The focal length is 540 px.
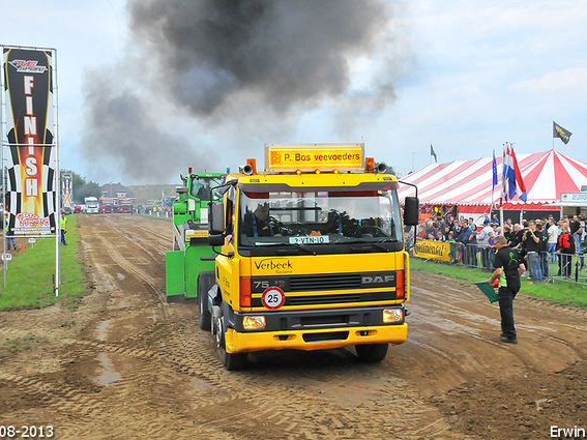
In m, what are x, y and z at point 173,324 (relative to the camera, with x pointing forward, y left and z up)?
(9.30, 2.07, -1.80)

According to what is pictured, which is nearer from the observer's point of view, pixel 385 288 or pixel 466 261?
pixel 385 288

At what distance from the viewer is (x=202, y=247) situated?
1018 centimetres

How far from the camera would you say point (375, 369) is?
21.7 feet

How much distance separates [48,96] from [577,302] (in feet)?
38.0

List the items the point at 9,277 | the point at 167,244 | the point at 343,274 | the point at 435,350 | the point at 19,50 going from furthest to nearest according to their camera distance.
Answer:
the point at 167,244 → the point at 9,277 → the point at 19,50 → the point at 435,350 → the point at 343,274

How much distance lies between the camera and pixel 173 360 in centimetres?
712

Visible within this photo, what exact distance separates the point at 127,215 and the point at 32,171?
51691 mm

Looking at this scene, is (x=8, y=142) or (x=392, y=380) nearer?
(x=392, y=380)

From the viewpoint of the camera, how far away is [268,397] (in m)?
5.70

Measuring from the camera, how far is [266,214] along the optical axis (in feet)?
20.1

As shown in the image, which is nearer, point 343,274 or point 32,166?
point 343,274

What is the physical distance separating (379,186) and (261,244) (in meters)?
1.56

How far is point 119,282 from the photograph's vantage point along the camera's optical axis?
1443 centimetres

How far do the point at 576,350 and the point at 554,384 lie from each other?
1.73 m

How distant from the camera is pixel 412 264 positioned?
17485 millimetres

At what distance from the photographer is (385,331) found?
6.14 metres

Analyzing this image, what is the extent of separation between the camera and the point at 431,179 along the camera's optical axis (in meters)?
27.6

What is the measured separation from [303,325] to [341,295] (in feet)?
1.76

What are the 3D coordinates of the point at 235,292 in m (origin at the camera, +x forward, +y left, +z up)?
(6.00, 0.64, -0.81)

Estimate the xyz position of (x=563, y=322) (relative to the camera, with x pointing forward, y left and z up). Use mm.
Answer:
(9058, -4587, -1740)

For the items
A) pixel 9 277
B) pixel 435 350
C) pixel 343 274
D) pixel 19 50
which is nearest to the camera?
pixel 343 274

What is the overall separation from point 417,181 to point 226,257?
76.8ft
